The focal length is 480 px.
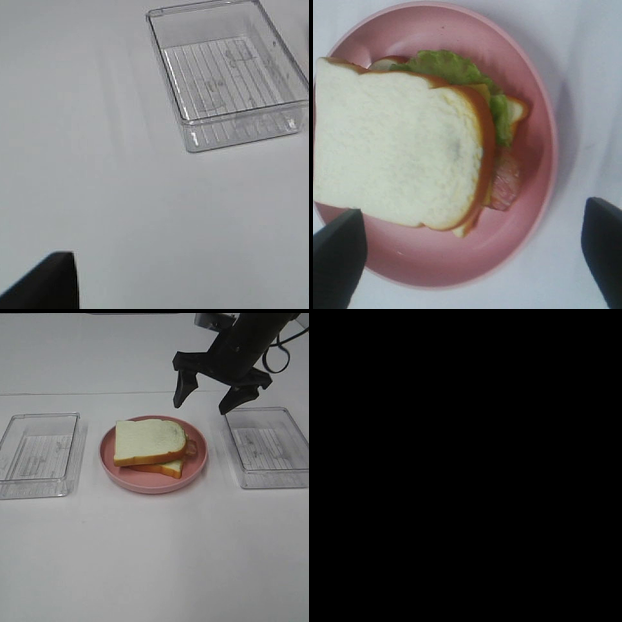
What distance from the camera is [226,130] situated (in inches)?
18.26

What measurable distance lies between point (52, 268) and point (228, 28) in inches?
20.82

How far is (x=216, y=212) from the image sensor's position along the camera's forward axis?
1.405 ft

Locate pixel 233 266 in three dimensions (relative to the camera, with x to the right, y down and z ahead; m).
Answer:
(0.065, 0.092, 0.392)

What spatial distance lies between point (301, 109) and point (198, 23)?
0.622 feet

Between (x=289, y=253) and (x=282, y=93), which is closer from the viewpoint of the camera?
(x=289, y=253)

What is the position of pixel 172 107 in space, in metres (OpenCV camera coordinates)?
(0.020, -0.051, 0.520)

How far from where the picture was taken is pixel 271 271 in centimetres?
38.7

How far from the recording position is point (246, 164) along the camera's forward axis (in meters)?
0.46

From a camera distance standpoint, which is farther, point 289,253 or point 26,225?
point 26,225

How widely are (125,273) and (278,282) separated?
123 millimetres

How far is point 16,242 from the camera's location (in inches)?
16.62

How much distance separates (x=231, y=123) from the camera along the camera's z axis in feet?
1.50

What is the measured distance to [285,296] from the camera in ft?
1.22

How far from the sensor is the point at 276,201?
1.419 feet

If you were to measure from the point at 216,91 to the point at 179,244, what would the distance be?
0.648 feet

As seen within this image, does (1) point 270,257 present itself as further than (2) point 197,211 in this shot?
No

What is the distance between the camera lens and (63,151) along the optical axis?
19.23 inches

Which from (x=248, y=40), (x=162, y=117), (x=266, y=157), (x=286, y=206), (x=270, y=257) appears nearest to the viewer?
(x=270, y=257)

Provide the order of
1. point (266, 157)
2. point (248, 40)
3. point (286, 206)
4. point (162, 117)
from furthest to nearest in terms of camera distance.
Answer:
point (248, 40)
point (162, 117)
point (266, 157)
point (286, 206)

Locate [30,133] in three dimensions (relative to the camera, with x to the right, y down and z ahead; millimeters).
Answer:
(-127, -21, 507)

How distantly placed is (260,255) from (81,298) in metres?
0.15

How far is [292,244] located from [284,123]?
130 mm
